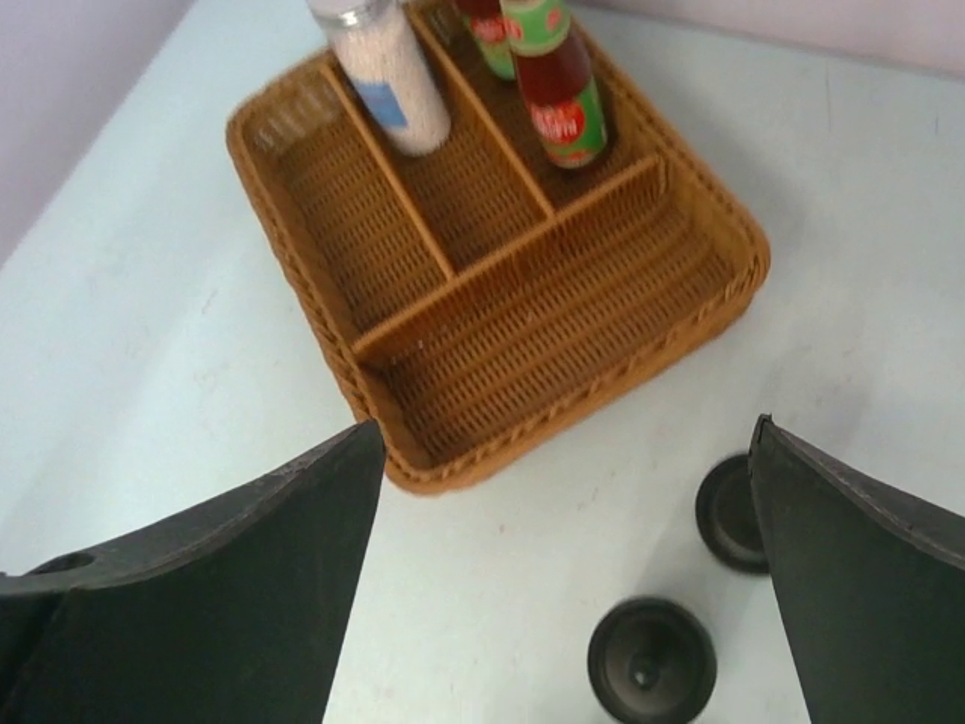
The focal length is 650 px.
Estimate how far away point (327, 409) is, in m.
0.511
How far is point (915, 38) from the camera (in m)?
0.496
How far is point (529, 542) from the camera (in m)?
0.447
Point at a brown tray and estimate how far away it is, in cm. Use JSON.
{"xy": [510, 282], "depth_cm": 49.0}
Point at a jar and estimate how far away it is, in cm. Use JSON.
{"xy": [367, 29], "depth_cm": 44.3}
